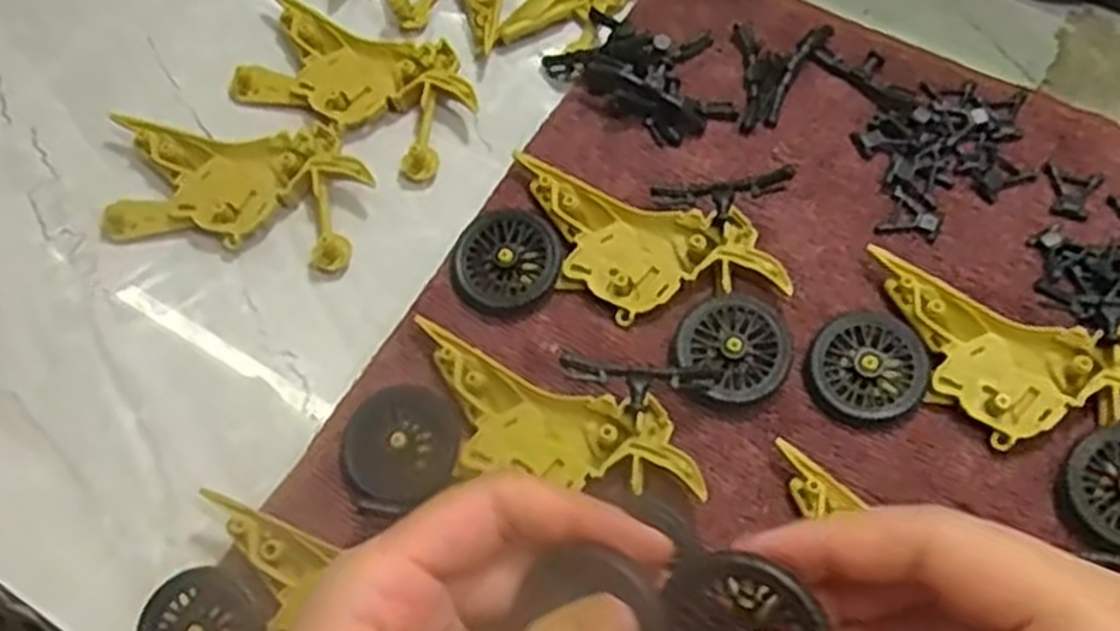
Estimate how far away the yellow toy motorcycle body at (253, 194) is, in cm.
35.5
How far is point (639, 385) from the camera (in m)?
0.299
